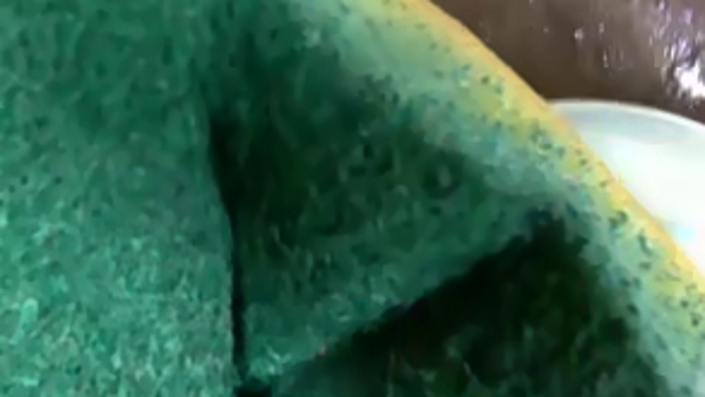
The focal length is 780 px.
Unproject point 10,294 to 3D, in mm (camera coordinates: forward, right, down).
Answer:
(64, -30, 9)

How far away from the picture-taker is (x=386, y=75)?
0.215 ft

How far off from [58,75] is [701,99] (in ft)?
0.636

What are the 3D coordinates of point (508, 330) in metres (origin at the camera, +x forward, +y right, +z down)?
(0.068, 0.012, 0.011)

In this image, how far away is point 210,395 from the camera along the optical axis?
0.066 m

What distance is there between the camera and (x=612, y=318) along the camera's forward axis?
0.066 metres

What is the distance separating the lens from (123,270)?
6.5cm

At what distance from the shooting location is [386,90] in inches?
2.59

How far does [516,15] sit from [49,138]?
151mm

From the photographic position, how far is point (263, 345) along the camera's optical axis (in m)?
0.069

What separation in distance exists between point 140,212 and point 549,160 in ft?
0.110

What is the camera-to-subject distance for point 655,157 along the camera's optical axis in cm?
21.5

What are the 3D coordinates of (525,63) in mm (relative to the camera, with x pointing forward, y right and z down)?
(199, 40, -32)

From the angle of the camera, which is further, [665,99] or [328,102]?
[665,99]

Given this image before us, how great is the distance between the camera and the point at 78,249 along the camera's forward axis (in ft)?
0.210

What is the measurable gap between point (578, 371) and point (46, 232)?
4.5cm

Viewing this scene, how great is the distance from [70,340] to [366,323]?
2.6 cm

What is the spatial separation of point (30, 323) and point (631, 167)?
0.181 metres

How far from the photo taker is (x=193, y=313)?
6.6cm

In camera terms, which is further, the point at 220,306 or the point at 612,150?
the point at 612,150

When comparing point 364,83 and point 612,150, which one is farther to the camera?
point 612,150
